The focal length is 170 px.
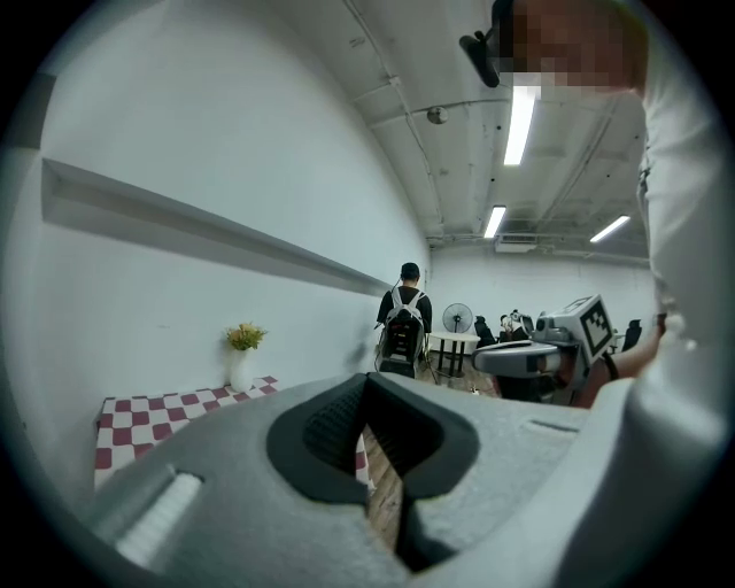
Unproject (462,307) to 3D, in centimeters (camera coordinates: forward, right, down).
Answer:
(418.0, 245.9, 38.9)

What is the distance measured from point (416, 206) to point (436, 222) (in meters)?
0.753

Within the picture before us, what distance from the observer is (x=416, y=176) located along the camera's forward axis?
7.505 feet

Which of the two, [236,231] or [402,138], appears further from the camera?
[402,138]

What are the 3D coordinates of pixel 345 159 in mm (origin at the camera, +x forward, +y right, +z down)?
(1157, -176, -1045)

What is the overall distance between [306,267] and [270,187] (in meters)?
0.542

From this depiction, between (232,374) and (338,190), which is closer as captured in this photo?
(232,374)

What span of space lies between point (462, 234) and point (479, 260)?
97.5 cm

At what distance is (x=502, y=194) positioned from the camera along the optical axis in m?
2.539

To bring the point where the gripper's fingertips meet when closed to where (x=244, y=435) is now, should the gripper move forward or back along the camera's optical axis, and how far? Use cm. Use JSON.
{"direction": "back", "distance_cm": 6.7}

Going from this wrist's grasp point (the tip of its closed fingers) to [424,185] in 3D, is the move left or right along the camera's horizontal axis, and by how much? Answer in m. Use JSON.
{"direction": "right", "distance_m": 0.903}

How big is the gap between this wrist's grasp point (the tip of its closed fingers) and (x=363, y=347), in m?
1.808

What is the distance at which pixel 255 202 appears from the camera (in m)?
0.621

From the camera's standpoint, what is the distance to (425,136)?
1691mm

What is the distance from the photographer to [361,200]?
1391 mm

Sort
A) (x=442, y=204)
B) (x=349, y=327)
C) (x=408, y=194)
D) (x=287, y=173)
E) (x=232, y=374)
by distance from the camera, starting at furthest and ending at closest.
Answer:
(x=442, y=204) > (x=408, y=194) > (x=349, y=327) > (x=287, y=173) > (x=232, y=374)

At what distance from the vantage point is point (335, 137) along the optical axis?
3.378 feet

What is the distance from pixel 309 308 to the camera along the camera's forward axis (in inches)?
45.14

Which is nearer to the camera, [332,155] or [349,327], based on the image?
[332,155]

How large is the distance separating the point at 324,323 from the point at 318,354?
0.782ft

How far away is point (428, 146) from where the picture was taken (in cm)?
183.9

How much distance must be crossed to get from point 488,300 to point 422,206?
2.983 meters

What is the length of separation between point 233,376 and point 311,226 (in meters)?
0.861

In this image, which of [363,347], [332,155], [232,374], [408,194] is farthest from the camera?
[408,194]

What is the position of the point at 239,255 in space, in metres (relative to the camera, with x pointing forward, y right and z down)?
(0.720, -0.620, -0.178)

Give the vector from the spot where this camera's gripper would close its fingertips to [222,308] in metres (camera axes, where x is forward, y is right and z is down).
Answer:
(0.545, -0.671, 0.020)

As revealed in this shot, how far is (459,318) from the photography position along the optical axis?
13.694 ft
